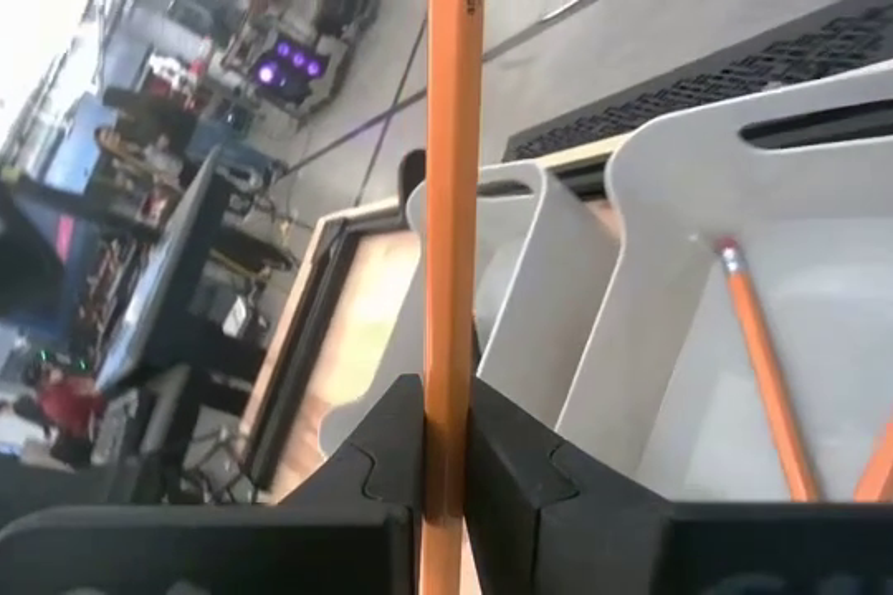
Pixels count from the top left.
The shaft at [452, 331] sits 2.8 centimetres from the gripper's fingertips.
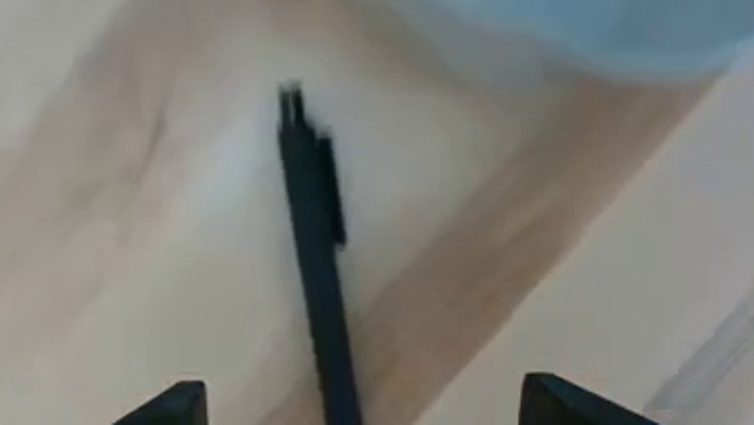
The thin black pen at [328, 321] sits 8.2 centimetres from the gripper's fingertips.
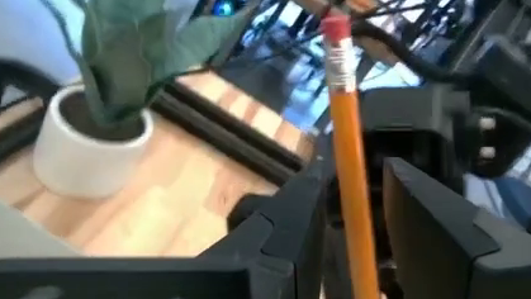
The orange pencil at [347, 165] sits 0.5 centimetres from the gripper's fingertips.
